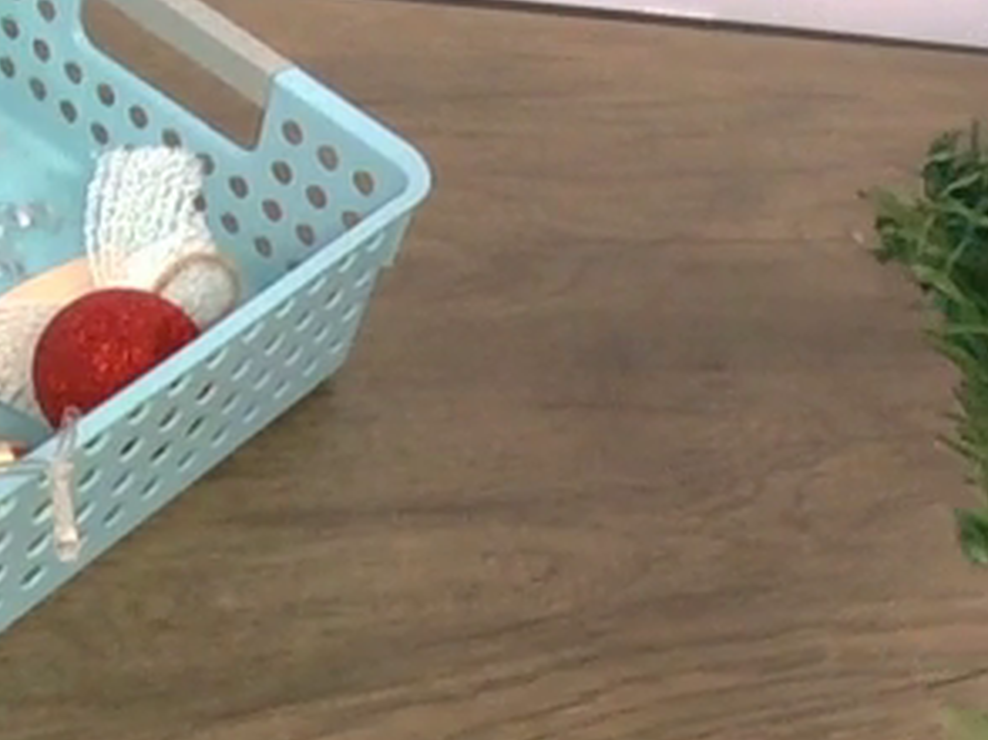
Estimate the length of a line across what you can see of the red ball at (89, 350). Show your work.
Physical span ≈ 4.3 cm
Edges: (34, 387), (166, 299)
Apparent span = sqrt((166 - 34)^2 + (387 - 299)^2) = 159 px
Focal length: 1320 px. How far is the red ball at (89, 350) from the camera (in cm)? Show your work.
Depth = focal length * physical span / apparent span = 1320 * 4.3 / 159 = 35.7 cm
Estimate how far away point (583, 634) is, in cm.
43.1
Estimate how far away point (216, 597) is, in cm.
39.0
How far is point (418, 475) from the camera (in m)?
0.448
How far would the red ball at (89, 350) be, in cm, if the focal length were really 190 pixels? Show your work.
Depth = focal length * physical span / apparent span = 190 * 4.3 / 159 = 5.1 cm
